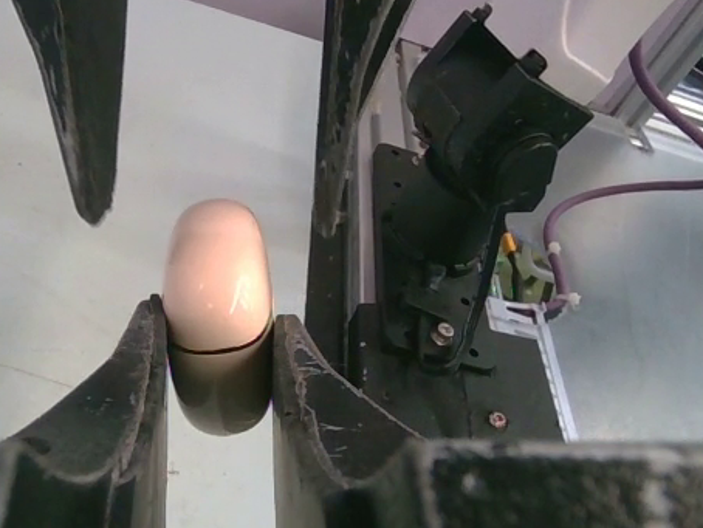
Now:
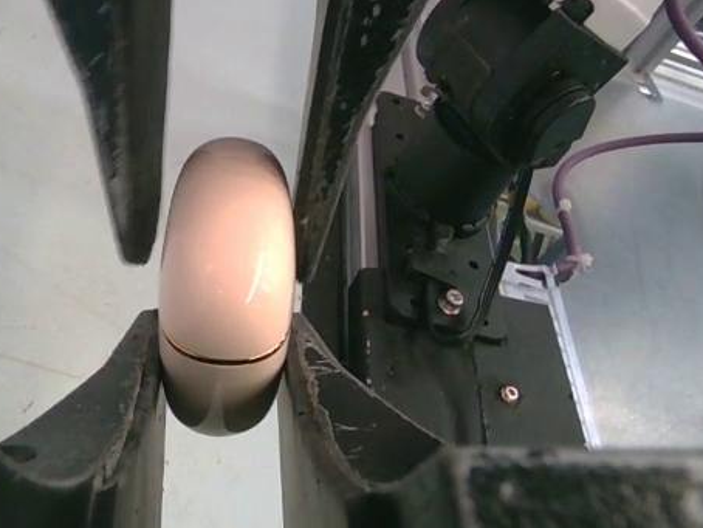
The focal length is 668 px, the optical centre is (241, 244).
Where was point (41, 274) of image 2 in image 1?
[67, 304]
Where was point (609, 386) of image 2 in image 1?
[595, 416]
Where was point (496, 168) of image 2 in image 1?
[477, 209]
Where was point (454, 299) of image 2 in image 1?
[445, 331]
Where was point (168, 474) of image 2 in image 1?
[175, 480]
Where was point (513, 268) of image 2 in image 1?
[503, 305]
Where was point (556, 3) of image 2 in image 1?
[517, 60]
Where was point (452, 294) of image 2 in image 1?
[444, 327]
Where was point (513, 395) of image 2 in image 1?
[501, 421]
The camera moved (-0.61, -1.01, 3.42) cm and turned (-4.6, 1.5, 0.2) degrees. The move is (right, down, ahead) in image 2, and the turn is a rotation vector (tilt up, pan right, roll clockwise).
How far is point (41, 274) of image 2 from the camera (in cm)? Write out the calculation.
In image 1: (67, 304)
Lens distortion: small
Corrected for the turn = (67, 304) rotated by (4.6, -1.5, -0.2) degrees = (49, 251)
Shift in y = 251 - 274 = -23 px
Pixels from centre = 251 - 244 = 7 px
Depth = (focal length * move down - pixels from centre * move ahead) / shift = (668 * (-1.01) - 7 * 3.42) / (-23) = (-674.68 - 23.94) / (-23) = -698.62 / (-23) = 30.4 cm
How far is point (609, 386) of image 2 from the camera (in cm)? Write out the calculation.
In image 1: (595, 416)
Lens distortion: small
Corrected for the turn = (595, 416) rotated by (4.6, -1.5, -0.2) degrees = (568, 357)
Shift in x = 568 - 609 = -41 px
Pixels from centre = 568 - 241 = 327 px
Depth = (focal length * move right - pixels from centre * move ahead) / shift = (668 * (-0.61) - 327 * 3.42) / (-41) = (-407.48 - 1118.34) / (-41) = -1525.82 / (-41) = 37.2 cm
